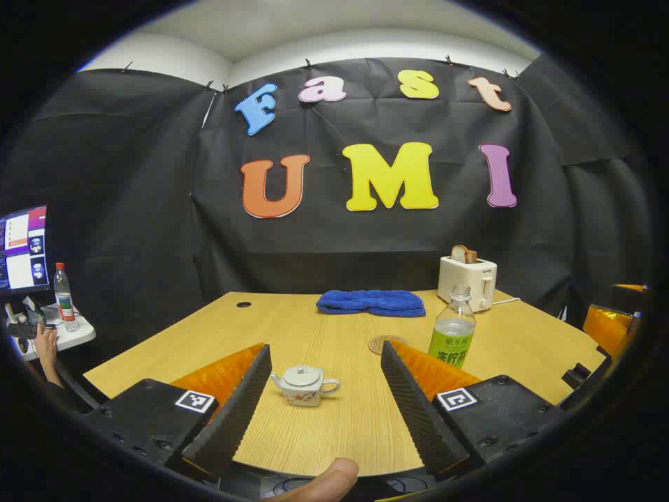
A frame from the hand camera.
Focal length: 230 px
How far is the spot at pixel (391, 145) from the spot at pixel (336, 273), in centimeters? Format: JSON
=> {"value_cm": 59}
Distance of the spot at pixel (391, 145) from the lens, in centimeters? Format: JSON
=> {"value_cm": 74}
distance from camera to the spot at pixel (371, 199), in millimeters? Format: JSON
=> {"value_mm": 765}
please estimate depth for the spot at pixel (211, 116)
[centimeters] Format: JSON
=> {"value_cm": 87}
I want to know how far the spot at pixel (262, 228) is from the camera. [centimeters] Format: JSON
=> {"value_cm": 83}
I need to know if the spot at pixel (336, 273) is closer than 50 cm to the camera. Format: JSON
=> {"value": false}
